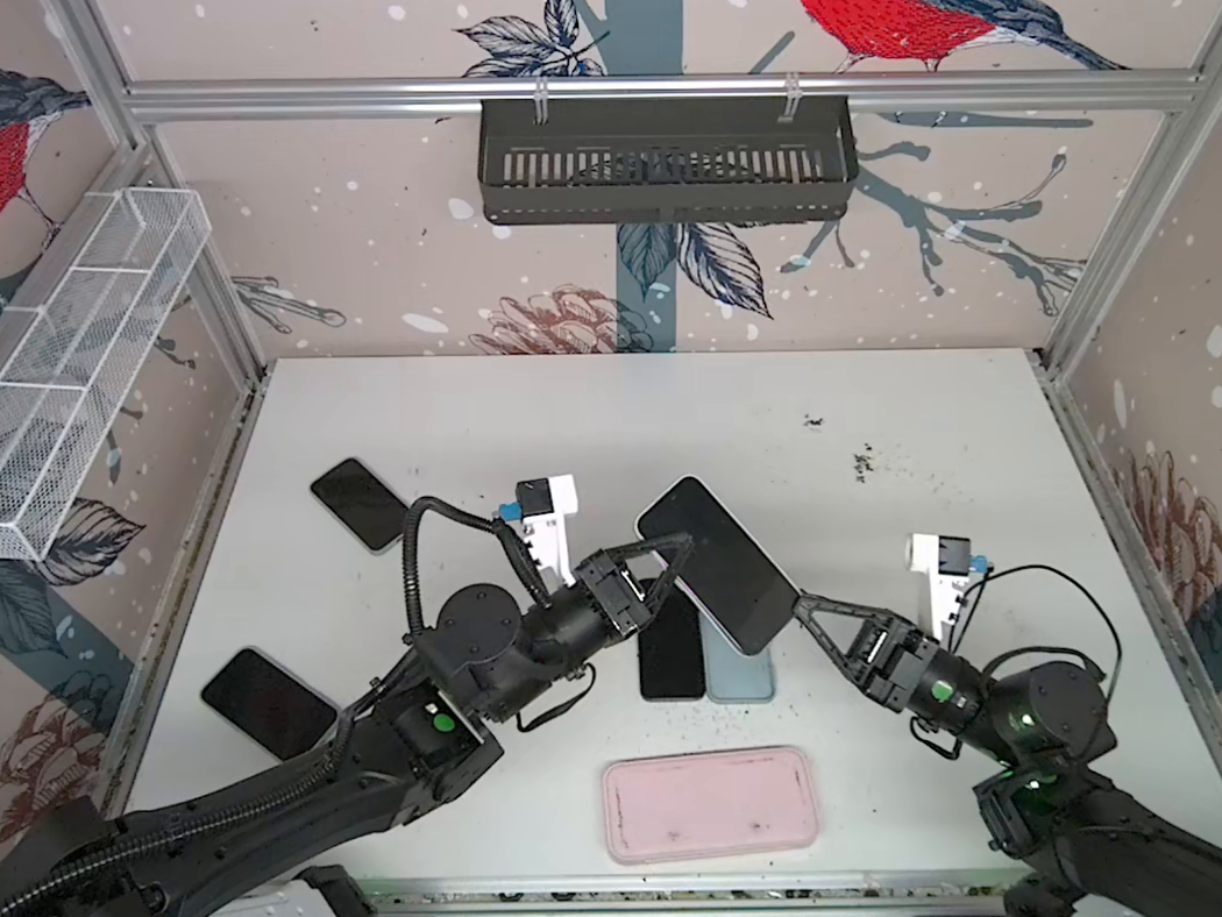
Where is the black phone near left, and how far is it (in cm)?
(262, 686), 92.4 cm
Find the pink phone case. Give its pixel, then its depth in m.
(743, 801), 0.808 m
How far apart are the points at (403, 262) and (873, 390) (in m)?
0.693
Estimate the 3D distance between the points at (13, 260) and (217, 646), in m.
0.452
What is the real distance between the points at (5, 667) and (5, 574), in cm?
8.6
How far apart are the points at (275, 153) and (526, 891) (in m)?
0.885
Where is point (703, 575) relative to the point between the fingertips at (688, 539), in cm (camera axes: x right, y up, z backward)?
1.3, -3.0, -0.5
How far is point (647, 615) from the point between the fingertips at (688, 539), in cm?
8.0
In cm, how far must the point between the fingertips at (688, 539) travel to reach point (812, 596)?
11.5
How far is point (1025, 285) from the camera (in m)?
1.207
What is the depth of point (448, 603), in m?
0.574
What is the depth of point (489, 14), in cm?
93.3
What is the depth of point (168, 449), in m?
1.169
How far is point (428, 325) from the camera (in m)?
1.253
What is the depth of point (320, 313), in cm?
123.0
